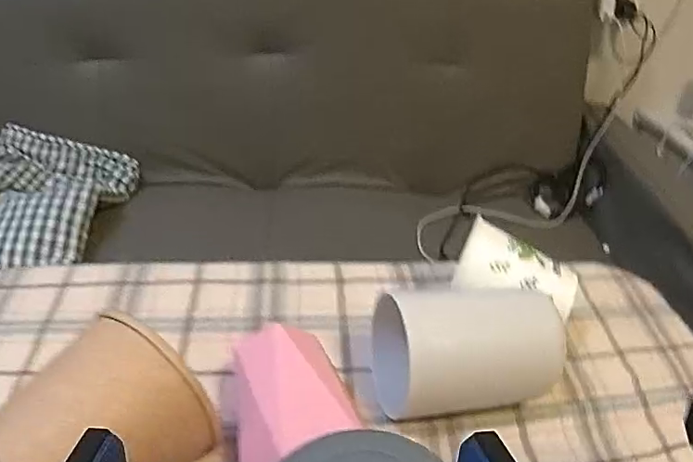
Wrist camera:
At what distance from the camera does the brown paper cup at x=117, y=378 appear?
Approximately 23.2 cm
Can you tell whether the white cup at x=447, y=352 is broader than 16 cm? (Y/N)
N
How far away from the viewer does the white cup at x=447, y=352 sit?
Approximately 28.3 cm
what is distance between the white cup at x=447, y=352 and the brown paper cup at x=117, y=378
Approximately 16.1 cm
